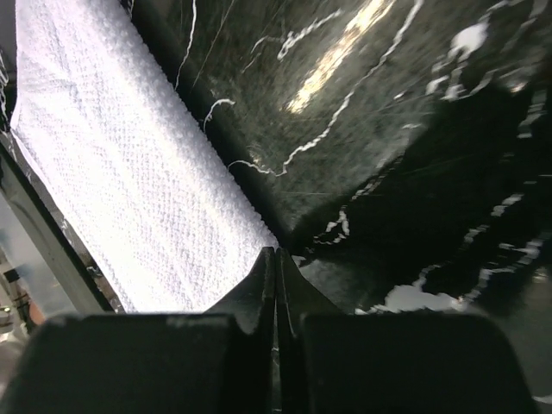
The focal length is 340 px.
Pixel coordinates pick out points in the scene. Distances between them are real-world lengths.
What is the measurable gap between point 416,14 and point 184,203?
13.8 centimetres

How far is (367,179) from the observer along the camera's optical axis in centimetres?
11.6

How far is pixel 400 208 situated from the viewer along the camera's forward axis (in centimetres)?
11.2

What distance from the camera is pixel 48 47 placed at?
212 millimetres

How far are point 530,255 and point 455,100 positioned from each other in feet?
0.16

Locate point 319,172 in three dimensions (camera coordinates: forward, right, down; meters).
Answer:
(0.128, 0.015, -0.015)

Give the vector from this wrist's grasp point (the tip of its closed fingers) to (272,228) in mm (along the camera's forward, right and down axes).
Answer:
(8, -1, -11)

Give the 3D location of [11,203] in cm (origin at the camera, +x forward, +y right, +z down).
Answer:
(50.6, -40.6, -1.0)

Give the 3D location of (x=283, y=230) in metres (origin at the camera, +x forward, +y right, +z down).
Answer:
(0.153, 0.002, 0.009)

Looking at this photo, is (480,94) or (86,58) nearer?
(480,94)

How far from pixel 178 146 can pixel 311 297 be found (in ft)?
0.36

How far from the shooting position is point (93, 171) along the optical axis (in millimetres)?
237

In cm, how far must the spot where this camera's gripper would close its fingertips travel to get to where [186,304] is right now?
10.2

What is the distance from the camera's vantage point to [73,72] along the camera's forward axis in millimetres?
204

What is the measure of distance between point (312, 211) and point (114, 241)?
0.19 metres

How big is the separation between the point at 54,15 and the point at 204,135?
0.13 metres

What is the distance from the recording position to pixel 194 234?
18.7 centimetres

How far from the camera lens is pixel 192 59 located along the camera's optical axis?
0.483 feet

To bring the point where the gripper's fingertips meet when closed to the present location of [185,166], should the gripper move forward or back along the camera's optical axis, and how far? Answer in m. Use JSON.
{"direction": "forward", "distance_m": 0.019}

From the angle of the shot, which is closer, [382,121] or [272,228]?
[382,121]

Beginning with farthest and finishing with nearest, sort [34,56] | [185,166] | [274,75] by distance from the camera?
[34,56]
[185,166]
[274,75]

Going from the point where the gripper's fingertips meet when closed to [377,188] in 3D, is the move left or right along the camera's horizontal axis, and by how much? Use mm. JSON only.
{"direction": "right", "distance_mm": 35}

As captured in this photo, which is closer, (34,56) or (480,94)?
(480,94)

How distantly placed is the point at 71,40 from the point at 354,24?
174mm

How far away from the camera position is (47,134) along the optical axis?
266 millimetres

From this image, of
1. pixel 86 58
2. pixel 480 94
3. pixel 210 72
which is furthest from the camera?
pixel 86 58

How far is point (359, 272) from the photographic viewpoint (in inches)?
5.28
